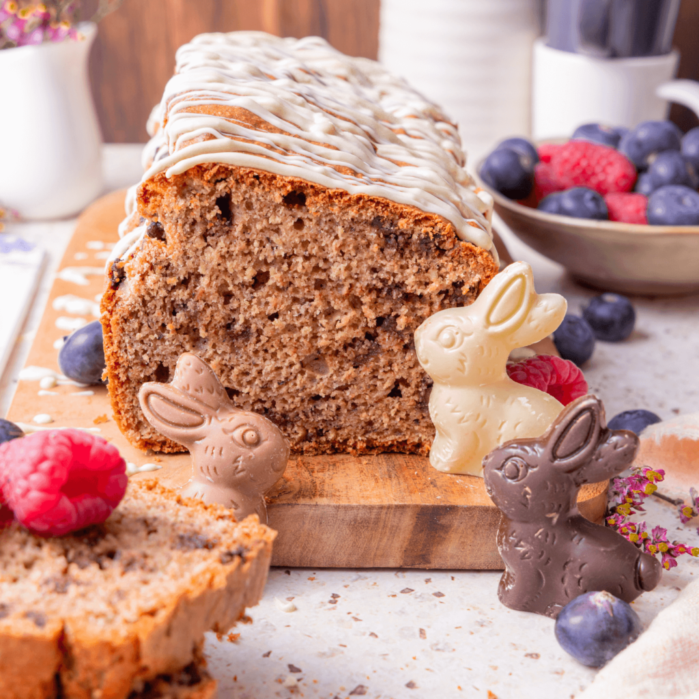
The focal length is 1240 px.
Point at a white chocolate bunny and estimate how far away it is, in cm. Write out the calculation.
Position in the image: (482, 369)
Opposite edges: (455, 472), (518, 262)
Apparent span = sqrt((518 - 455)^2 + (472 - 262)^2) = 219 px
Real span: about 4.7 cm
Depth = focal length * real span / apparent span = 1240 * 4.7 / 219 = 26.6 cm
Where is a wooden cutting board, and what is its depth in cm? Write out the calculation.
Position in the image: (310, 485)
Opposite edges: (41, 325), (498, 564)
Apparent span = sqrt((498 - 41)^2 + (564 - 325)^2) = 516 px
Real span: about 11.0 cm
Depth = focal length * real span / apparent span = 1240 * 11.0 / 516 = 26.4 cm
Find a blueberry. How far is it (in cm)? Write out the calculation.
Position in the image: (596, 628)
Opposite edges: (555, 636), (639, 619)
Apparent span = sqrt((639 - 555)^2 + (636 - 619)^2) = 86 px
Real span: about 1.6 cm
Depth = focal length * real span / apparent span = 1240 * 1.6 / 86 = 23.1 cm
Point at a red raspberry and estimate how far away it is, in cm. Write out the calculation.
Position in the image: (592, 168)
Opposite edges: (551, 160), (635, 175)
Apparent span = sqrt((635 - 551)^2 + (175 - 160)^2) = 85 px
Real span: about 2.7 cm
Depth = focal length * real span / apparent span = 1240 * 2.7 / 85 = 39.4 cm
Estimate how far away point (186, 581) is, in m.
0.217
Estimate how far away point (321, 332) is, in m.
0.279
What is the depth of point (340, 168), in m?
0.273
